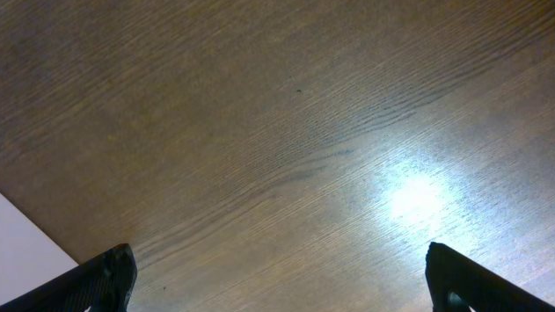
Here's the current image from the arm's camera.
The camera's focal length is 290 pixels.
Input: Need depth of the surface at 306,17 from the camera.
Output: about 10.6 inches
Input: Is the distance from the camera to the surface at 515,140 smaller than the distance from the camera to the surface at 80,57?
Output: no
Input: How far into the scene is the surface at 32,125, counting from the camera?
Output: about 10.5 inches
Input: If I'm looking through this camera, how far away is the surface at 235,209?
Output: about 12.1 inches
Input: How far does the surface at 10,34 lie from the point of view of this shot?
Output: about 9.8 inches
